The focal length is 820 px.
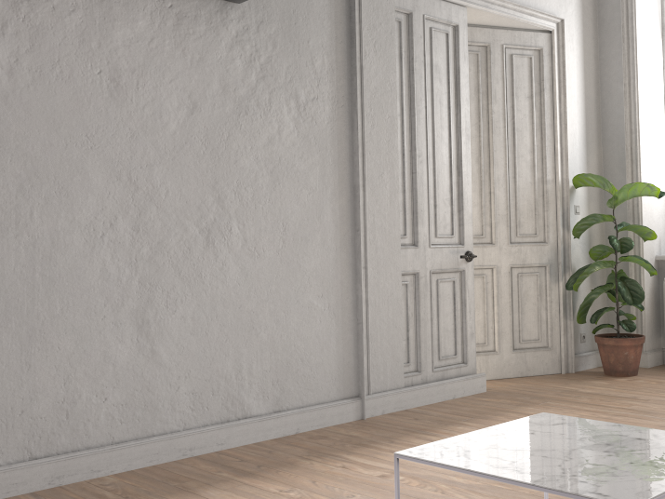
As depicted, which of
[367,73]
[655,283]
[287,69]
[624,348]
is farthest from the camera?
[655,283]

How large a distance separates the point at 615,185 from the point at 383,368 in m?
3.05

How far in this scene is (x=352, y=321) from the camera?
5.16 meters

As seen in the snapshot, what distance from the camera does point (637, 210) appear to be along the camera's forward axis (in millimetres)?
6907

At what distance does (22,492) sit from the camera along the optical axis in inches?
149

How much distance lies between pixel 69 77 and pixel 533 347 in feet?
13.9

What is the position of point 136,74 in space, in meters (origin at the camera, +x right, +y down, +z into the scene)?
(-0.99, -0.89, 4.20)

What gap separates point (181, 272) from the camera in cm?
437

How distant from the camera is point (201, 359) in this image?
4.44 metres

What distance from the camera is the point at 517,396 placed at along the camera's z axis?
5.77 m

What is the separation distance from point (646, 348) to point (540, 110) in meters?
2.21

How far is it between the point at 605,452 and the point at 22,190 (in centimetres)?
275

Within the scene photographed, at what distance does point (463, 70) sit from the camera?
5.95 meters

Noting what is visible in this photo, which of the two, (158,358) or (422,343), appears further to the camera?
(422,343)

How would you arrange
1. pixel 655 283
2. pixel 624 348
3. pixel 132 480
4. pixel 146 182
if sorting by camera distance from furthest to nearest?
pixel 655 283, pixel 624 348, pixel 146 182, pixel 132 480

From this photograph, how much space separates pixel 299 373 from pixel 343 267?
0.71m

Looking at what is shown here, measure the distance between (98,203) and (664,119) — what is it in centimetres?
522

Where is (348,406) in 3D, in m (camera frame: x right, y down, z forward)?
(0.10, 0.96, 5.09)

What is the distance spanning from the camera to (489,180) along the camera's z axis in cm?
652

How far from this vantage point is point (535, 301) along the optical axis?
6.64 m

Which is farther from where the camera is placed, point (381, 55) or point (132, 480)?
point (381, 55)

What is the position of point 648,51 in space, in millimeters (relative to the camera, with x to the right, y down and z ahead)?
(2749, -1718, 7014)

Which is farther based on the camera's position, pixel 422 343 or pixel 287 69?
pixel 422 343
